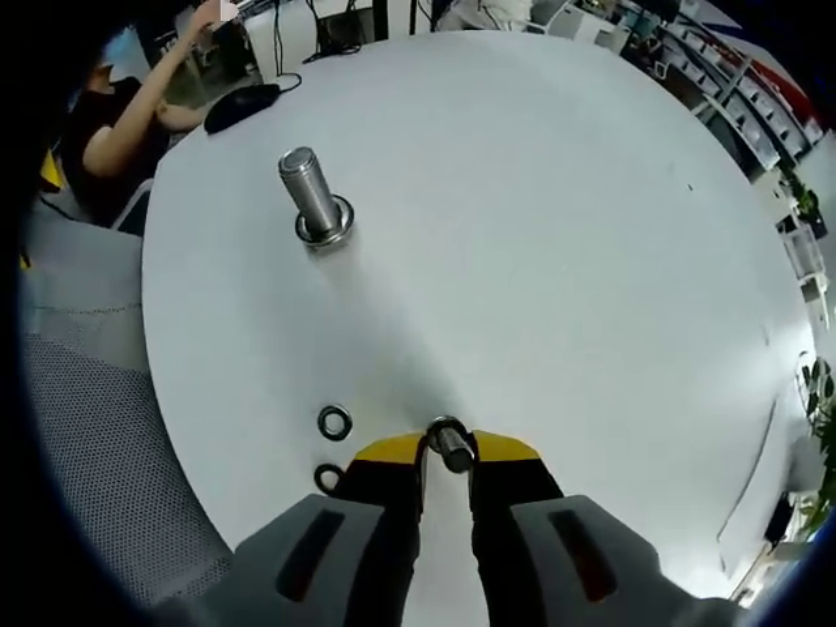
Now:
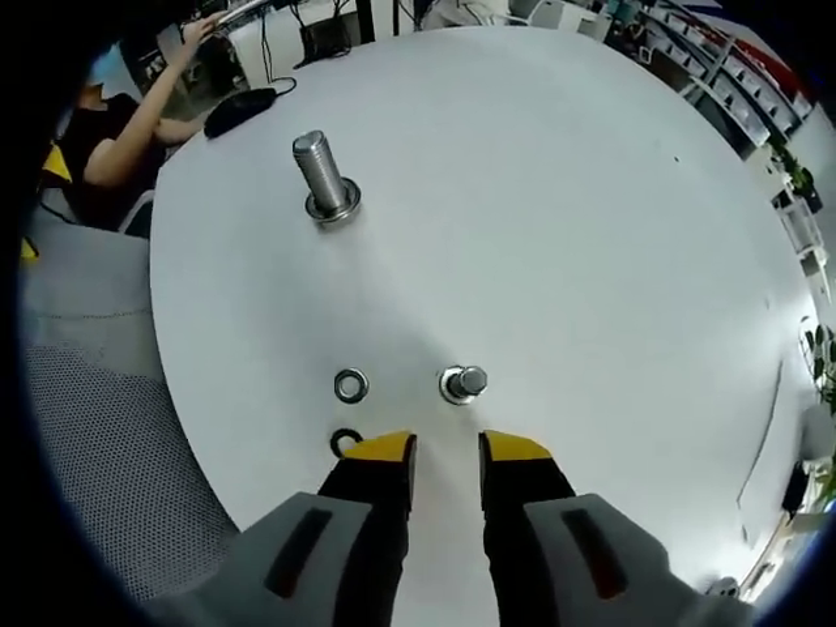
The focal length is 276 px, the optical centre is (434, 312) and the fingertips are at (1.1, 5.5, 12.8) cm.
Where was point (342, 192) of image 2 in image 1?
[334, 213]
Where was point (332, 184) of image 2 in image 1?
[323, 206]
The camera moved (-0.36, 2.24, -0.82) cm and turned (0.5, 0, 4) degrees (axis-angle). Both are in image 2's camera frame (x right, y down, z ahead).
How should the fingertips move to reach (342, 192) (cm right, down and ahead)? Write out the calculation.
Same point in image 1: (334, 213)
Lens distortion: too large to triangulate
Estimated depth ≈ 14.8 cm
Right of the camera ≈ -5.5 cm
Down from the camera ≈ -7.3 cm
From the fingertips = (right, down, depth) - fingertips = (-5.5, -7.3, 14.8) - (1.1, 5.5, 12.8) = (-6.6, -12.8, 2.0) cm
Is that point where the fingertips would close? no
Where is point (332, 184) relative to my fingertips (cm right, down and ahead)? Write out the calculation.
Same point in image 1: (323, 206)
Lens distortion: too large to triangulate
Estimated depth ≈ 13.6 cm
Right of the camera ≈ -5.8 cm
Down from the camera ≈ -7.3 cm
From the fingertips = (right, down, depth) - fingertips = (-5.8, -7.3, 13.6) - (1.1, 5.5, 12.8) = (-6.9, -12.8, 0.8) cm
Is that point where the fingertips would close? no
